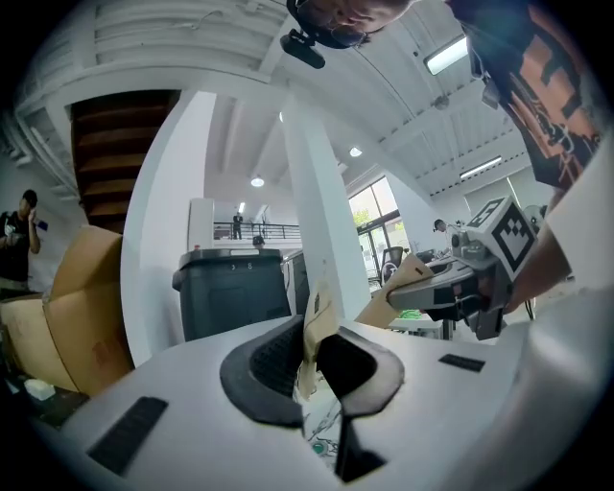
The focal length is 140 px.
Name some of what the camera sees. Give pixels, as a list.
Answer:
- paper (320,305)

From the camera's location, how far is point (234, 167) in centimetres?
437.4

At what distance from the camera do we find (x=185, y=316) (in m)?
0.47

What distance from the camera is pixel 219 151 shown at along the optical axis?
3627mm

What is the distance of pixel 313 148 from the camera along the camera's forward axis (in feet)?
2.46

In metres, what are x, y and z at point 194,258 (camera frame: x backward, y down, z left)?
(-0.494, 0.055, 0.456)

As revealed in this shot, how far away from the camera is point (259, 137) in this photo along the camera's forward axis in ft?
11.46

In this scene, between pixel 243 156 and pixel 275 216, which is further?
pixel 275 216

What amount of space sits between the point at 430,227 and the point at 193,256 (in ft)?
18.94

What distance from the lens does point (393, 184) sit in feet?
15.67

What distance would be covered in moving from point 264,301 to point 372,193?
20.043 ft

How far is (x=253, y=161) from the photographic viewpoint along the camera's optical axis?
4.35m

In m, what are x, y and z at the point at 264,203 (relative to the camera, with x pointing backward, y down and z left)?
(-5.894, -1.745, 1.846)

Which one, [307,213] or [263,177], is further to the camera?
[263,177]

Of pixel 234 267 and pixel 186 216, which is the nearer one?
pixel 234 267

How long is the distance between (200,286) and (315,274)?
1.778 feet

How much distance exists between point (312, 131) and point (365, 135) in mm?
1480

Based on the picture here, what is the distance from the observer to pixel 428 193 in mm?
3686
